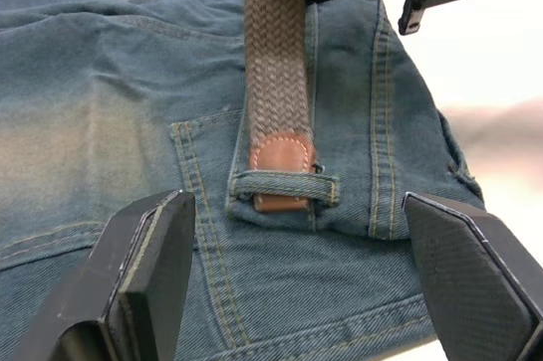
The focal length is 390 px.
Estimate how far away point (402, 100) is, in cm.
23.3
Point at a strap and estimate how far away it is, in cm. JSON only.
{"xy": [282, 146], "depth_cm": 19.3}
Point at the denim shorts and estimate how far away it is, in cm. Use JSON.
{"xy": [96, 82], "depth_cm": 25.5}
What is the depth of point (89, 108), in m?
0.242
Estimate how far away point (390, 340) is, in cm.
15.9
